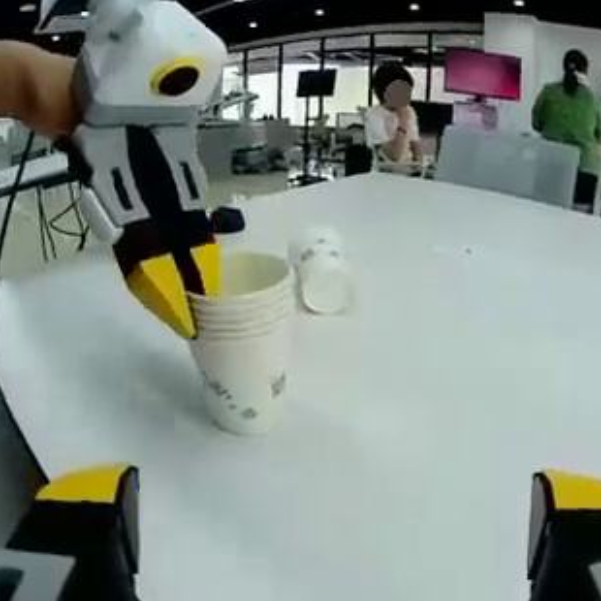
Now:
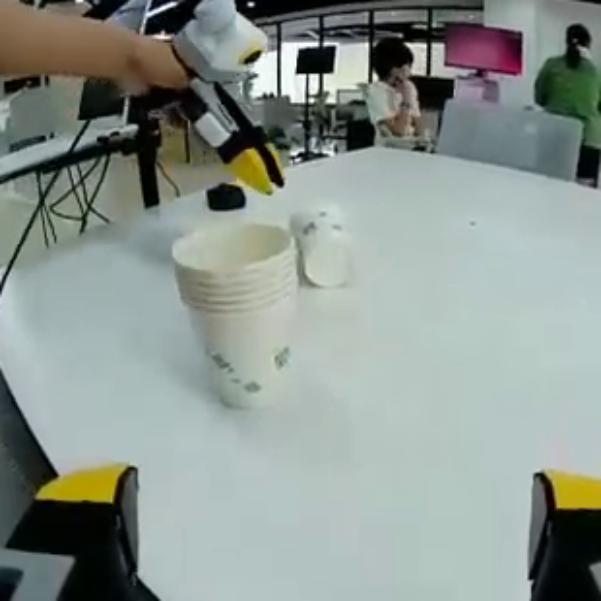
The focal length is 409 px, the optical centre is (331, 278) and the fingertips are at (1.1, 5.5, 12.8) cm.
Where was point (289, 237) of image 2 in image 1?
[287, 263]
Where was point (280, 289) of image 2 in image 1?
[277, 319]
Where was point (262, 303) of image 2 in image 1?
[259, 331]
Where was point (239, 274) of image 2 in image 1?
[236, 301]
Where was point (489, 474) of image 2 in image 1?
[485, 493]
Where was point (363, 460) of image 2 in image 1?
[359, 484]
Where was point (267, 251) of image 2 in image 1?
[265, 278]
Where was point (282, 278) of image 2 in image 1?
[279, 306]
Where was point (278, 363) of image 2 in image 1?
[274, 391]
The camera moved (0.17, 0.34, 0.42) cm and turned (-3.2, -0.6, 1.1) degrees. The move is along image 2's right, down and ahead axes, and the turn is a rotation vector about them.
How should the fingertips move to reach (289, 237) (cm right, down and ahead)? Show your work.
Same point in image 1: (287, 263)
Lens distortion: small
With the camera's turn undone = (287, 263) rotated by (3.2, 0.6, -1.1) degrees = (291, 241)
Shift in y = 241 - 237 = 4 px, too small to triangulate
Depth: about 24.0 cm
Right of the camera = (x - centre x) * depth / focal length = (289 - 331) * 24.0 / 409 = -2.5 cm
Down from the camera = (y - centre y) * depth / focal length = (237 - 278) * 24.0 / 409 = -2.4 cm
From the fingertips = (right, down, depth) - fingertips = (-2.5, -2.4, 24.0) - (1.1, 5.5, 12.8) = (-3.6, -7.9, 11.2) cm
Would the fingertips close on that exact spot? no
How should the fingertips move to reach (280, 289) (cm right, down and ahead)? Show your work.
Same point in image 1: (277, 319)
Lens distortion: small
With the camera's turn undone = (277, 319) rotated by (3.2, 0.6, -1.1) degrees = (282, 297)
Shift in y = 297 - 289 = 8 px, too small to triangulate
Depth: about 22.6 cm
Right of the camera = (x - centre x) * depth / focal length = (280 - 331) * 22.6 / 409 = -2.8 cm
Down from the camera = (y - centre y) * depth / focal length = (289 - 278) * 22.6 / 409 = 0.6 cm
From the fingertips = (right, down, depth) - fingertips = (-2.8, 0.6, 22.6) - (1.1, 5.5, 12.8) = (-3.9, -4.9, 9.8) cm
Would the fingertips close on that exact spot? no
